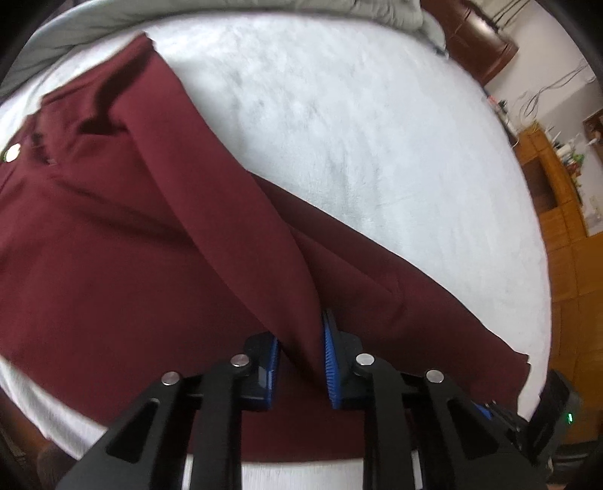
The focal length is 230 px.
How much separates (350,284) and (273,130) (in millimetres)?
163

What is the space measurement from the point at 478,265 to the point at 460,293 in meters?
0.07

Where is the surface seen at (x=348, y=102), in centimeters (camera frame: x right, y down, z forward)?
(6.8, -21.3, 26.4)

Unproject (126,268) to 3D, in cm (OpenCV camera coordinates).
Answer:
(-11.4, 0.8, 12.2)

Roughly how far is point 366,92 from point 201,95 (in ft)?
0.83

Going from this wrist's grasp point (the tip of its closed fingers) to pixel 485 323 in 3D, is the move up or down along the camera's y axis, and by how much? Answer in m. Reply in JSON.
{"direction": "down", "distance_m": 0.052}

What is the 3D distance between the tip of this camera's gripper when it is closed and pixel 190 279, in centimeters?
7.0

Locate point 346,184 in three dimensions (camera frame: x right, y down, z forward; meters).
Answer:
(0.045, -0.069, 0.210)

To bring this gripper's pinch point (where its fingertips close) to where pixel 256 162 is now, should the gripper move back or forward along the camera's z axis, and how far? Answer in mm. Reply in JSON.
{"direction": "forward", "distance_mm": 51}

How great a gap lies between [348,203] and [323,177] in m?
0.03

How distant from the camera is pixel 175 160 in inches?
4.20

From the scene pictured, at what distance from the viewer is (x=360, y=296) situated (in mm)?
138

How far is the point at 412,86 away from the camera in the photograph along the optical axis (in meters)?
0.37

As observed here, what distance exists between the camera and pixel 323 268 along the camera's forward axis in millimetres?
137

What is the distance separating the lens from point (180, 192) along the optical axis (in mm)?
107

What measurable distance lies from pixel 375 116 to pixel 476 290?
0.27 metres

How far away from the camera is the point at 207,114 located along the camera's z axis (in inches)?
7.12

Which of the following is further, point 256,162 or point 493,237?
point 493,237

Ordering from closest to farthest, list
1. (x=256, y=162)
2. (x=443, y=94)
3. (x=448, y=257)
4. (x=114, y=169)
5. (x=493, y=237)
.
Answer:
(x=114, y=169) → (x=256, y=162) → (x=448, y=257) → (x=493, y=237) → (x=443, y=94)

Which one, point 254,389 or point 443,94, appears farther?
point 443,94

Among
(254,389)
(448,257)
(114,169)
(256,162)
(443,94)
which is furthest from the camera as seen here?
(443,94)

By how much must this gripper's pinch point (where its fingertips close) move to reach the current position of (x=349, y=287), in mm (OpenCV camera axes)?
(31, -16, 7)

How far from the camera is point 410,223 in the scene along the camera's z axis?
0.22 metres

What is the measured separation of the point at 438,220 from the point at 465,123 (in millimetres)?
440

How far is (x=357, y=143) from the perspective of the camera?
0.24 metres

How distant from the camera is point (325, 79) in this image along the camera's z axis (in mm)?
268
